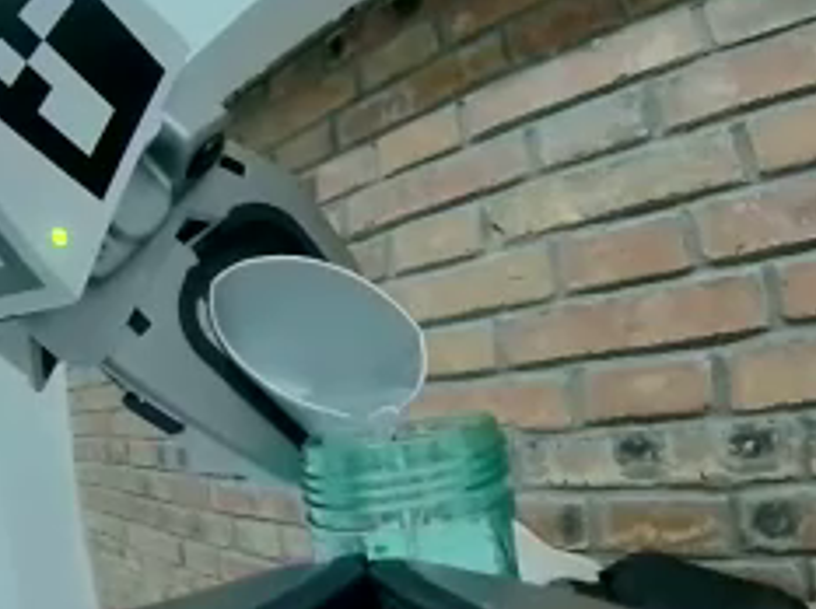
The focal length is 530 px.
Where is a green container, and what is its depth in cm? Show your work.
Pixel: (418, 491)
Edges: (306, 497), (509, 497)
Size in the image = 509 − 306 = 203 px
Physical size ≈ 5.8 cm
Distance from the camera = focal length × physical size / size in the image = 530 × 5.8 / 203 = 15.1 cm
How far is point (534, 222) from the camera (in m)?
0.474
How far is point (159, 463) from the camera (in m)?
0.907
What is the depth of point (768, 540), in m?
0.336
